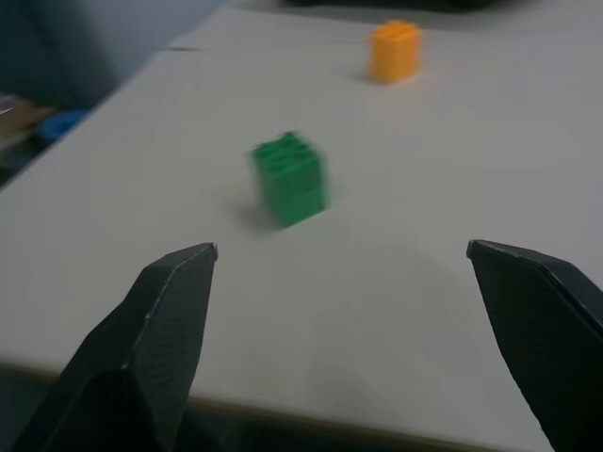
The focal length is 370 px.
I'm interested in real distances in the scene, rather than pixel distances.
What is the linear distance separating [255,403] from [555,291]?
0.106 meters

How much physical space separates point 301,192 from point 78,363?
159mm

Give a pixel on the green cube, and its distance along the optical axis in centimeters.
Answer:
(290,178), 20.0 centimeters

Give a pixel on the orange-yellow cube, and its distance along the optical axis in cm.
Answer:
[395,52], 32.1 cm

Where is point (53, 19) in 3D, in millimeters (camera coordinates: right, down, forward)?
(-578, -486, 853)

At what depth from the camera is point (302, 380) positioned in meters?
0.136

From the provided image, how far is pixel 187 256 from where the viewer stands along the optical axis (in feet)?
0.274

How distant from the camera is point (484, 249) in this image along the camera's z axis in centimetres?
9.4

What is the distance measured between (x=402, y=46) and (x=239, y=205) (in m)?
0.215

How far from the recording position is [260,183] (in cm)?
21.7

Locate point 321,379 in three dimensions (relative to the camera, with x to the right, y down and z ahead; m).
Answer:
(0.007, 0.056, 0.136)

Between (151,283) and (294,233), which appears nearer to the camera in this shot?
(151,283)

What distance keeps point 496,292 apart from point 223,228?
153 mm

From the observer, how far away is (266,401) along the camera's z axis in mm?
134

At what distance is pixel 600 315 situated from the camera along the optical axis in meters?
0.061

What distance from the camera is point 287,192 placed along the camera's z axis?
7.97 inches

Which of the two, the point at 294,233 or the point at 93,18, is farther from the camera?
the point at 93,18

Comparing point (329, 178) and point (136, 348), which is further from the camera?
point (329, 178)

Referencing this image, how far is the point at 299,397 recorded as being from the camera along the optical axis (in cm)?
13.3
